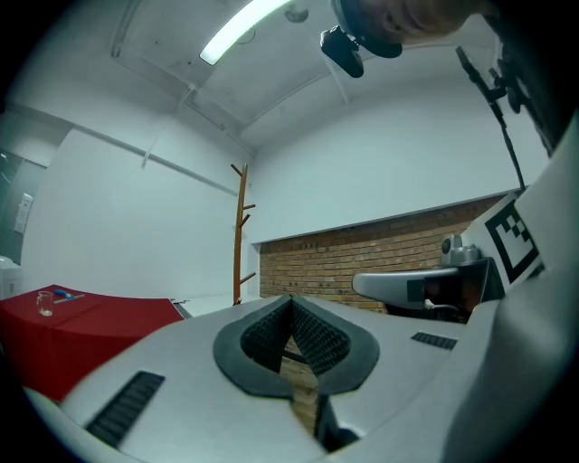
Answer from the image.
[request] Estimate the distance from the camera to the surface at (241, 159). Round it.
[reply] ~2.0 m
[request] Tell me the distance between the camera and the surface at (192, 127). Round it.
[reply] ~1.3 m
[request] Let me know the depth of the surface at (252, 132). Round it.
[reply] ~1.9 m
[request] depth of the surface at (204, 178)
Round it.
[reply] ~1.5 m
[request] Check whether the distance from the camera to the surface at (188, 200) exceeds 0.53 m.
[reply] yes
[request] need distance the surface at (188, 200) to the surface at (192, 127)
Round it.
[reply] ~1.0 m
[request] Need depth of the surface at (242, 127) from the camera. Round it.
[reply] ~1.9 m
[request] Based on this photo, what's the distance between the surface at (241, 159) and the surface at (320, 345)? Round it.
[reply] ~2.4 m
